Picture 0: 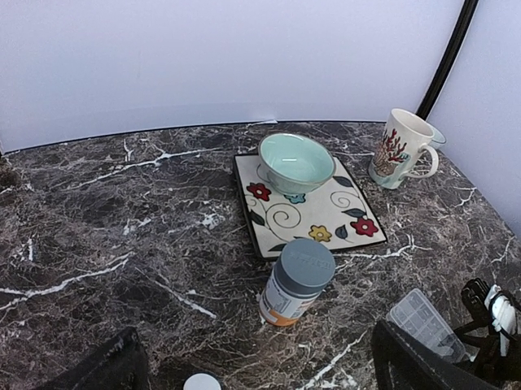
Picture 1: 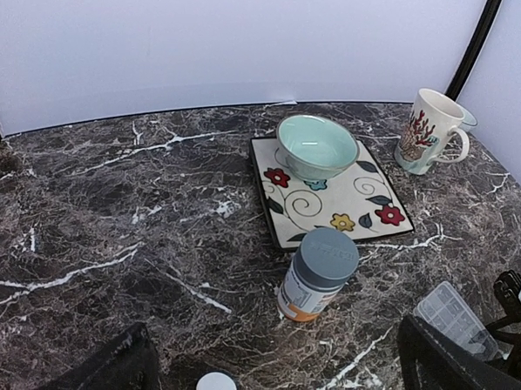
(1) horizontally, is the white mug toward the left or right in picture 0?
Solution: Right.
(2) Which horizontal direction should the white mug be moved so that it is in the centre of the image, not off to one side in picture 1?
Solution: Left.
